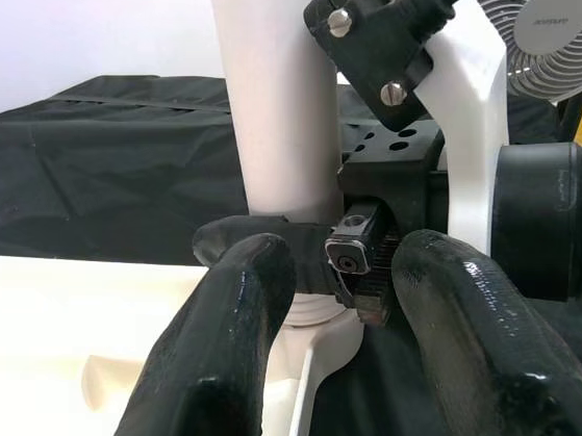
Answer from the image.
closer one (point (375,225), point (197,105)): point (375,225)
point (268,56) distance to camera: 12.8 cm
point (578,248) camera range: 10.2 cm
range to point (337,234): 11.7 cm
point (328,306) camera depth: 16.6 cm
